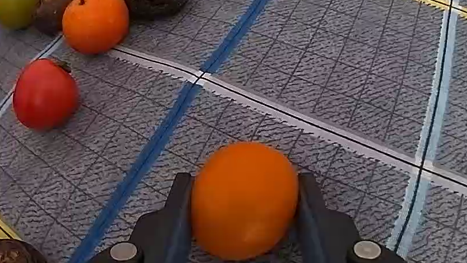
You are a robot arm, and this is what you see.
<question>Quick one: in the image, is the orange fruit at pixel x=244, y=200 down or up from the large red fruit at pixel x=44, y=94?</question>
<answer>down</answer>
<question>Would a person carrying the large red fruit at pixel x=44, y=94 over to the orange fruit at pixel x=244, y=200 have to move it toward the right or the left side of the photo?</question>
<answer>right</answer>
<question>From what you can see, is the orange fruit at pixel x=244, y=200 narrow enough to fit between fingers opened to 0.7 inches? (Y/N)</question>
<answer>N</answer>
